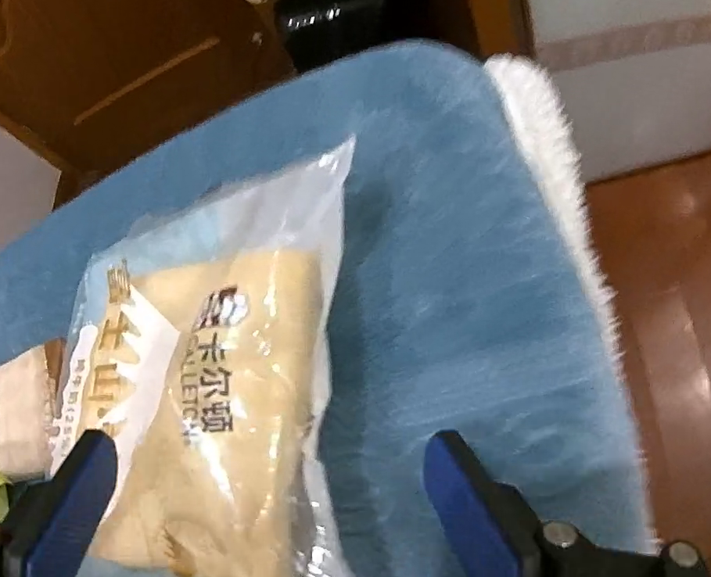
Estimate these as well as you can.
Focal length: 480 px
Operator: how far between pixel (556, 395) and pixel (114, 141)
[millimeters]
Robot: Approx. 1534mm.
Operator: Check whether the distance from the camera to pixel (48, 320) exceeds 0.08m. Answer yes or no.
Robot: Yes.
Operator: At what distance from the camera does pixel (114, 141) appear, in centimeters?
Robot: Approx. 132.8cm.
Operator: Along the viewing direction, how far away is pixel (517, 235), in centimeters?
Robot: Approx. 14.2cm.
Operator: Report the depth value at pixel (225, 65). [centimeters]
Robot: Approx. 119.0cm.
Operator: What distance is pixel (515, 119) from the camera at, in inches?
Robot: Approx. 6.4in.
